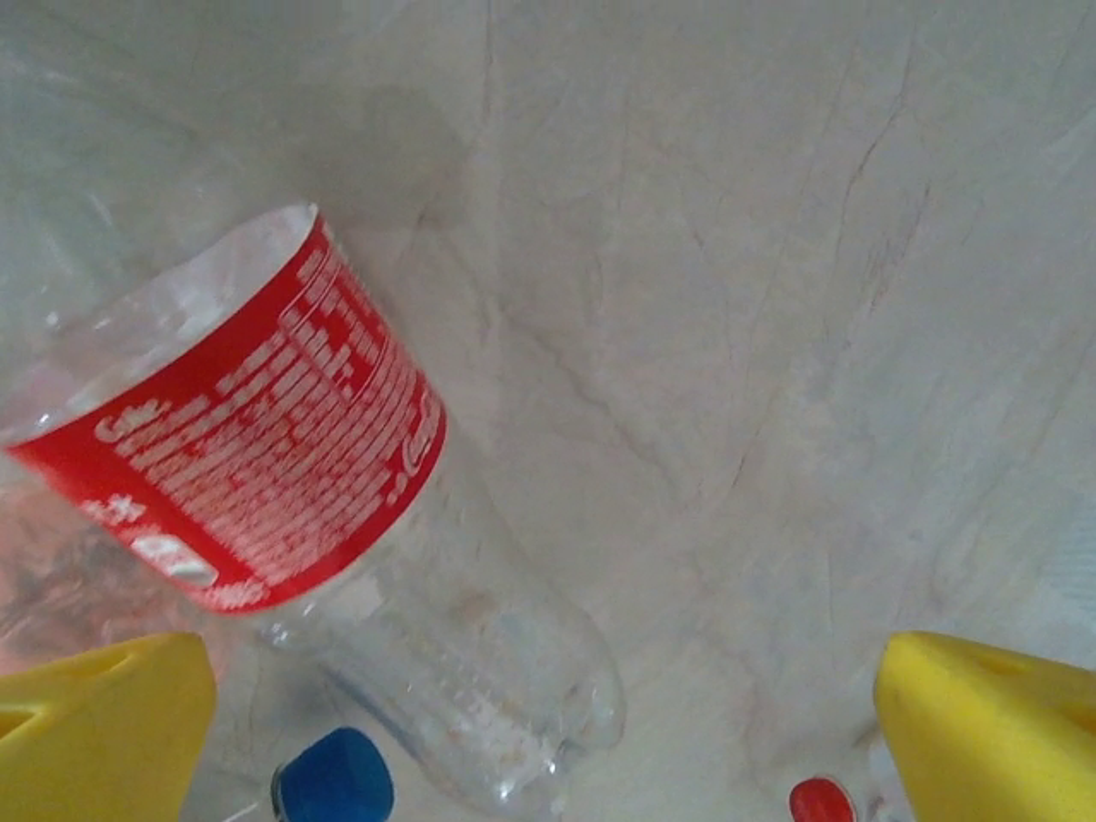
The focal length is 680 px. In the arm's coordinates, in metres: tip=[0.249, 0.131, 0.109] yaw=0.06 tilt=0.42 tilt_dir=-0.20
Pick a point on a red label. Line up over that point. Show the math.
Red label: at (259, 446)
Going straight down, the gripper lands at: (450, 490)
Error right in the picture ~ -0.030 m
Error up in the picture ~ 0.023 m
Picture right, in the arm's axes = (cos(yaw), sin(yaw)) = (cos(0.06), sin(0.06)) = (0.998, 0.060)
Picture up, in the arm's axes = (-sin(yaw), cos(yaw)) = (-0.060, 0.998)
Move = error right * picture right + error up * picture up = -0.030 * (0.998, 0.060) + 0.023 * (-0.060, 0.998) = (-0.031, 0.021) m
New position = tip + move = (0.249, 0.131) + (-0.031, 0.021) = (0.218, 0.152) m
Length of the move = sqrt((-0.031)**2 + 0.021**2) = 0.037 m
Lined up already (within 0.02 m)? 0.037 >= 0.02, so no
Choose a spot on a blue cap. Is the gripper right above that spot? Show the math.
Blue cap: at (334, 780)
Going straight down, the gripper lands at: (450, 490)
Error right in the picture ~ -0.037 m
Error up in the picture ~ -0.110 m
Picture right, in the arm's axes = (cos(yaw), sin(yaw)) = (cos(0.06), sin(0.06)) = (0.998, 0.060)
Picture up, in the arm's axes = (-sin(yaw), cos(yaw)) = (-0.060, 0.998)
Move = error right * picture right + error up * picture up = -0.037 * (0.998, 0.060) + (-0.110) * (-0.060, 0.998) = (-0.030, -0.112) m
New position = tip + move = (0.249, 0.131) + (-0.030, -0.112) = (0.219, 0.019) m
Length of the move = sqrt((-0.030)**2 + (-0.112)**2) = 0.116 m
Lined up (within 0.02 m)? 0.116 >= 0.02, so no
